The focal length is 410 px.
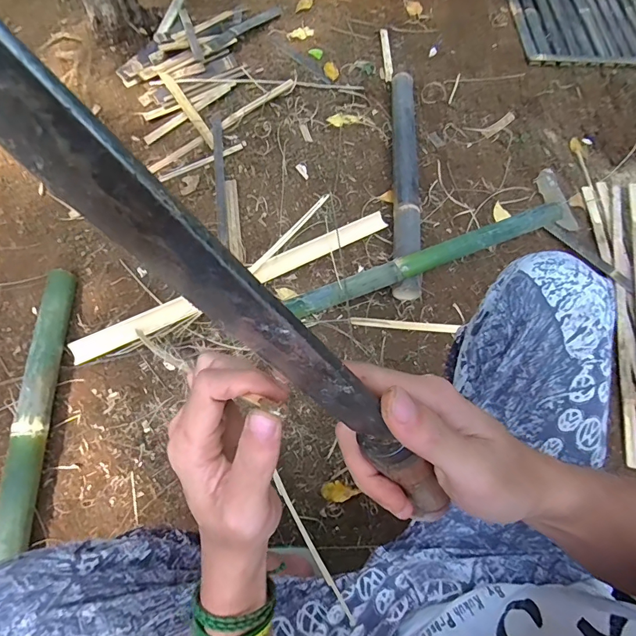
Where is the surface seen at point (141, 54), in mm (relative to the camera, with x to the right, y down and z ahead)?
(-451, -674, 1049)

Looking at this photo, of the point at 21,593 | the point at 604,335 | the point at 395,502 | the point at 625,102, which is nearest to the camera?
the point at 395,502

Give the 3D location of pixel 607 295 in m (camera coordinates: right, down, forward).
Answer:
(0.287, -0.022, 0.407)

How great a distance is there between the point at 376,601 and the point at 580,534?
0.797 ft

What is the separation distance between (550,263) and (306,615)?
43.7 centimetres

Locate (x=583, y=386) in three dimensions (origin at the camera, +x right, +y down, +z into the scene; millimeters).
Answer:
(257, 67, 397)

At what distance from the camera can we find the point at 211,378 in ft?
0.717

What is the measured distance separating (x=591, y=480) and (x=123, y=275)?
0.923 metres

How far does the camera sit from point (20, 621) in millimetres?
290

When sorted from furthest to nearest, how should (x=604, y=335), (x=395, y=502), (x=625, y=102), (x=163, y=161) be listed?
(x=625, y=102), (x=163, y=161), (x=604, y=335), (x=395, y=502)

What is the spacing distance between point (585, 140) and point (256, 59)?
959 millimetres

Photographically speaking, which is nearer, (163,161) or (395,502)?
(395,502)

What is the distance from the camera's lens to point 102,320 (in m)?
0.885

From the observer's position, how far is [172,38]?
3.540 ft

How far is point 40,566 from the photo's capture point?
32.2cm

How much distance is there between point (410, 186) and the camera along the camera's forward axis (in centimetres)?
100.3

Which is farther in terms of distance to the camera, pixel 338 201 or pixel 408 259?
pixel 338 201

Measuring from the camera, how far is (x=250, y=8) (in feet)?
4.260

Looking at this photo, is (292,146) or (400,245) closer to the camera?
(400,245)

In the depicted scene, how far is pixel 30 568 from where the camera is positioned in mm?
318

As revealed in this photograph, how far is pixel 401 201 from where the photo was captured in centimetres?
98.4

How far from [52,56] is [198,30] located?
436mm

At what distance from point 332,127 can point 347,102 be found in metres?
0.125
